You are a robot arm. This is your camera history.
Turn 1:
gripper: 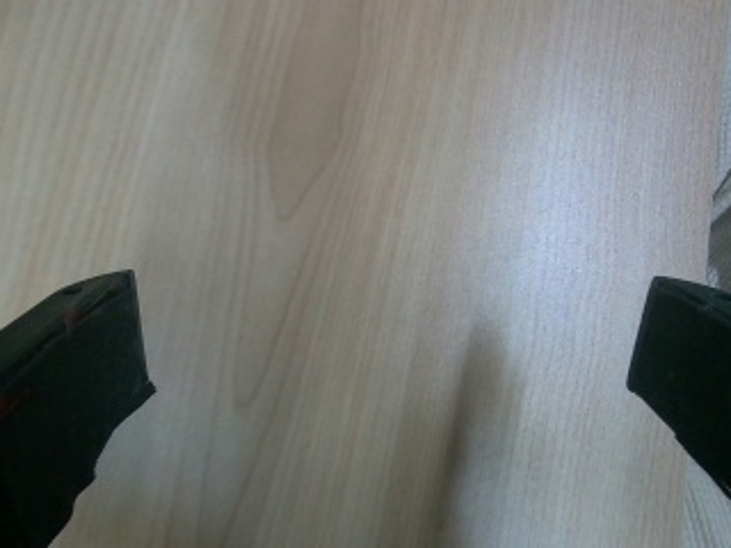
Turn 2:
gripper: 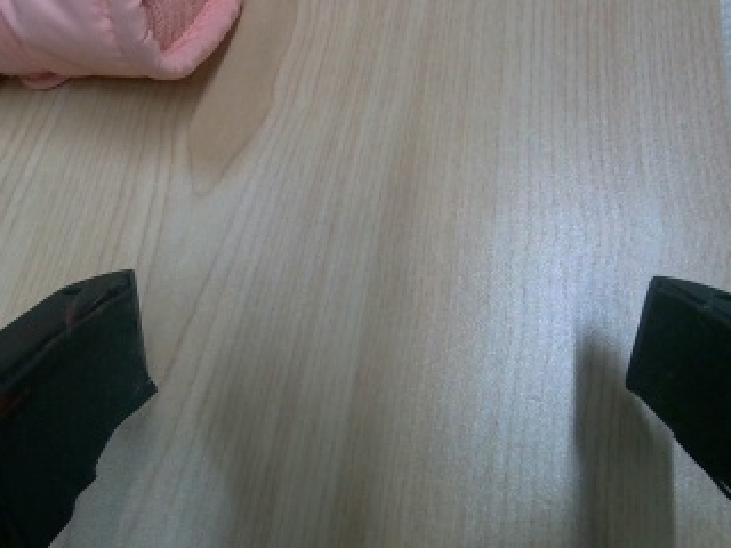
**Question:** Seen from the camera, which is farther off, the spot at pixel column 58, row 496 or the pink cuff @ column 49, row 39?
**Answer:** The pink cuff @ column 49, row 39

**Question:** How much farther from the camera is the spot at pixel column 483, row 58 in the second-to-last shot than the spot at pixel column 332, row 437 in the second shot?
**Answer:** 63 millimetres

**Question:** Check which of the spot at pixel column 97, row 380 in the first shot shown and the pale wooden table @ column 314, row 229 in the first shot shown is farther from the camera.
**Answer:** The pale wooden table @ column 314, row 229 in the first shot shown

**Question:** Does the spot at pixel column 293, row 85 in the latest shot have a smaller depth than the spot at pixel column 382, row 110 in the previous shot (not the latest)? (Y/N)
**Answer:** Y

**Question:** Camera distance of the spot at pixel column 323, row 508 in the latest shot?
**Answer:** 97 millimetres

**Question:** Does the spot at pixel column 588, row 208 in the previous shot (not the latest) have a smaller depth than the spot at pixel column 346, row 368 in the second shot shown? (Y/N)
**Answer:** N

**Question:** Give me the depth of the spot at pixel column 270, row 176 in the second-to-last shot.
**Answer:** 160 millimetres

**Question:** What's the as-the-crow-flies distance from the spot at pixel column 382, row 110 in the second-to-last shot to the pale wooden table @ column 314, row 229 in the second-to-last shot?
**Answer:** 46 millimetres

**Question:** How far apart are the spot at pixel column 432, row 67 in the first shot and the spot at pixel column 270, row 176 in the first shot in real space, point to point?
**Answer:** 65 millimetres

